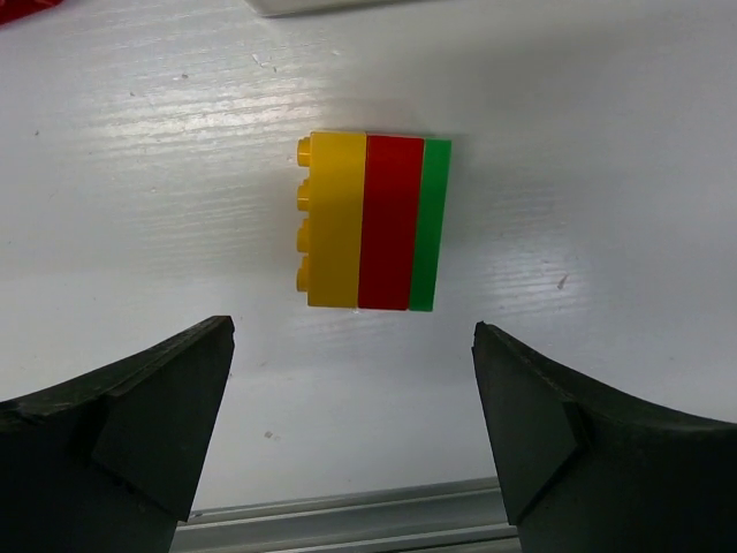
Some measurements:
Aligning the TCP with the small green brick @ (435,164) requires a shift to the right.
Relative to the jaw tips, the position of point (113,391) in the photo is lower.
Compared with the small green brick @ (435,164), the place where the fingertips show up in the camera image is lower.
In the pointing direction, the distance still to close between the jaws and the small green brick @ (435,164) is 4.7cm.
